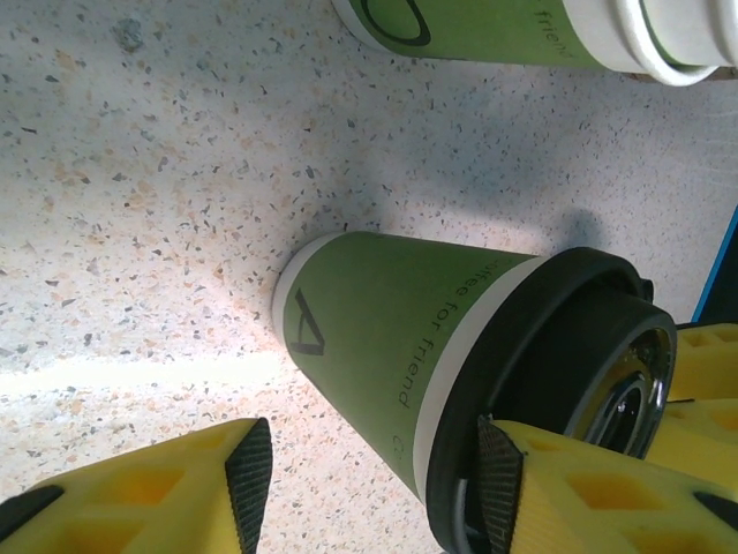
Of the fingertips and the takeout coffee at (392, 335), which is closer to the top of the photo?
The takeout coffee at (392, 335)

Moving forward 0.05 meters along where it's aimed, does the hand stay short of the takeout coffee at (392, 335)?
No

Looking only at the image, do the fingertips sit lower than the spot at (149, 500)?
No

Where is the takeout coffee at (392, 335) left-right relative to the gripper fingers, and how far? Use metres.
0.004 right

